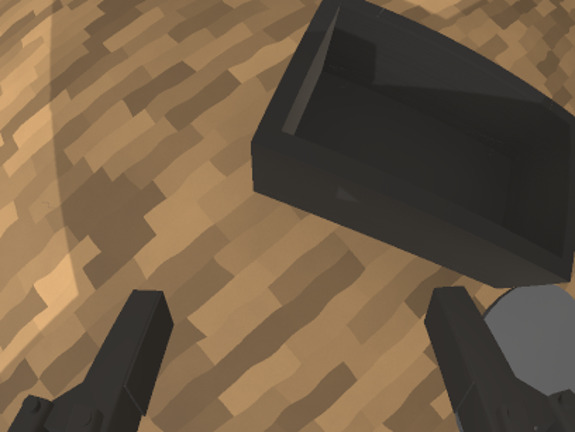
Operator: Verify: TCP axis passes within 3 cm of the tray located at (426, 140). (yes/no)
Robot: No.
Operator: Verify: TCP axis passes within 4 cm of pixel (492, 84). (yes/no)
Robot: No.
Operator: What is the depth gap between the gripper fingertips and the coaster located at (541, 339), along the approach direction only? I need it in cm. Answer in a sentence.
Robot: The remaining forward travel before the fingers are even with the coaster located at (541, 339) is 2.3 cm.
